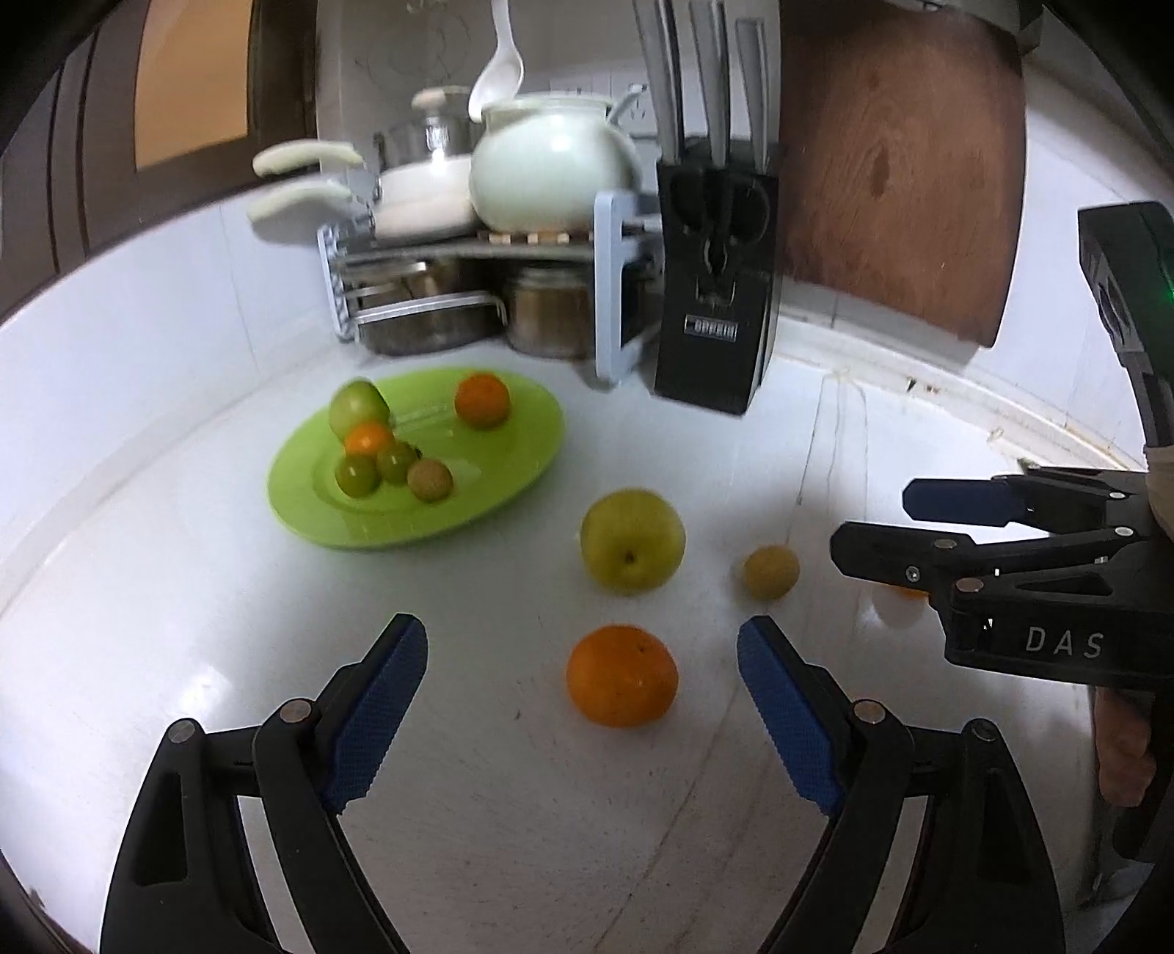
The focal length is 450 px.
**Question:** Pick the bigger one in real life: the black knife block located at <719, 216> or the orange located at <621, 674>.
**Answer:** black knife block

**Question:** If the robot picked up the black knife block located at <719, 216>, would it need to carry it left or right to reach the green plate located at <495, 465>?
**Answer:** left

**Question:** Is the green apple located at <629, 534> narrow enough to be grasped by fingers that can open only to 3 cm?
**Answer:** No.

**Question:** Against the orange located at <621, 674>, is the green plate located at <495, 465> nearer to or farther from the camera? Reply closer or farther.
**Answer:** farther

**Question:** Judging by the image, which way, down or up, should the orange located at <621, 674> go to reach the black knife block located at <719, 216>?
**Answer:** up

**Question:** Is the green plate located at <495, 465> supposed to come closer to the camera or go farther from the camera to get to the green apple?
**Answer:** closer

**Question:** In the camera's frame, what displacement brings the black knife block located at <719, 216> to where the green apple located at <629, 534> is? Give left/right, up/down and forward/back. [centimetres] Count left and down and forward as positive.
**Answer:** (+7.2, +20.5, -5.7)

